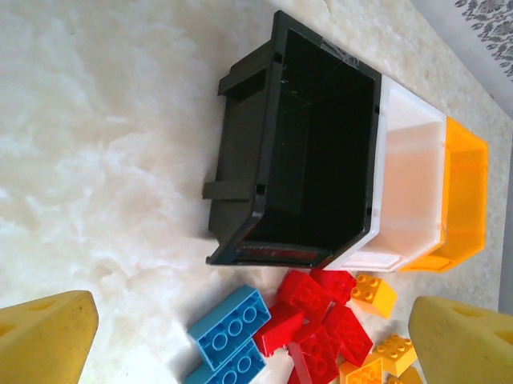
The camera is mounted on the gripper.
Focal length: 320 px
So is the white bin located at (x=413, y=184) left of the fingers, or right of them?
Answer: right
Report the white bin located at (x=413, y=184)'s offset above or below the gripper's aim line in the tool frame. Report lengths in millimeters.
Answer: 73 down
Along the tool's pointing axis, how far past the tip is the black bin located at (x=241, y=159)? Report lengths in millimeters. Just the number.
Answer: 145
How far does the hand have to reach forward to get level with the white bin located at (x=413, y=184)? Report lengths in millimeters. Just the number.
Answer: 256
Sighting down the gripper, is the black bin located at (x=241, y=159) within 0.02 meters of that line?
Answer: Yes.
